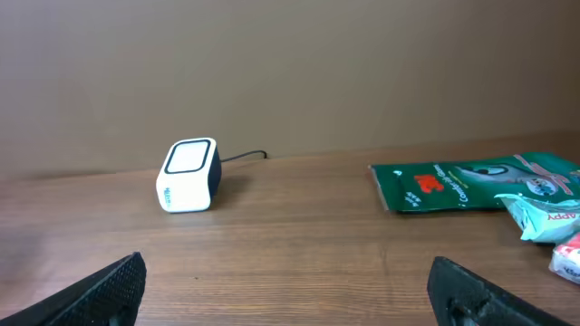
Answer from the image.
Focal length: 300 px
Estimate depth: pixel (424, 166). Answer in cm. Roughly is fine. 51
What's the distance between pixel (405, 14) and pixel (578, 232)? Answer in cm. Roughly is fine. 40
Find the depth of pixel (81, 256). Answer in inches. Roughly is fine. 17
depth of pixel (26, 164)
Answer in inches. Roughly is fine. 28
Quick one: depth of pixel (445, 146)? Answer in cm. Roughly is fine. 59
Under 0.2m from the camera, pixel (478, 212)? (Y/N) N
